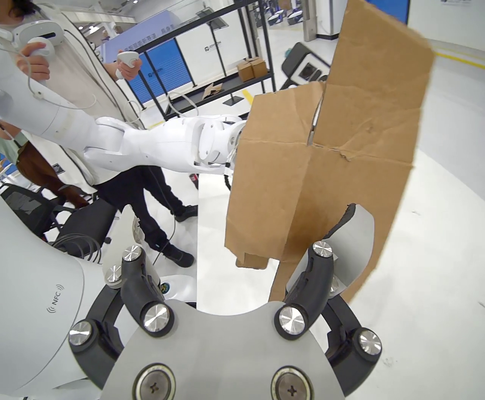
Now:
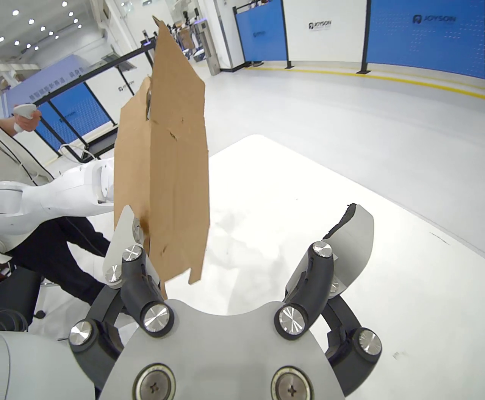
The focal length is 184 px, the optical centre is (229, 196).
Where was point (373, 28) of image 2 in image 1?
out of view
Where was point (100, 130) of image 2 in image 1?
[183, 89]
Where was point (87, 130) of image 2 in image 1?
[171, 87]
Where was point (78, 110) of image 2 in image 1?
[165, 67]
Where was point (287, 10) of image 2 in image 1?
out of view
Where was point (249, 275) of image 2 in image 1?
hidden
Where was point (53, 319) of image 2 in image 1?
hidden
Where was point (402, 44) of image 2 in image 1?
out of view
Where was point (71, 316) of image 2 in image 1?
hidden
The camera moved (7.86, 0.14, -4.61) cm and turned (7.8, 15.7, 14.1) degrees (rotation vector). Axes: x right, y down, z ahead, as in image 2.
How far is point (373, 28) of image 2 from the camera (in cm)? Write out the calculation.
In image 1: out of view, so can't triangulate
Estimated depth ≈ 181.5 cm
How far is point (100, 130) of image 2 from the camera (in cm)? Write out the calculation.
In image 1: (183, 89)
Lens distortion: small
With the camera's turn undone = (183, 89) rotated by (-7.8, -15.7, -14.1) degrees = (105, 130)
Disparity in x = 105 - 100 = 5 px, too small to triangulate
Estimated depth ≈ 383.7 cm
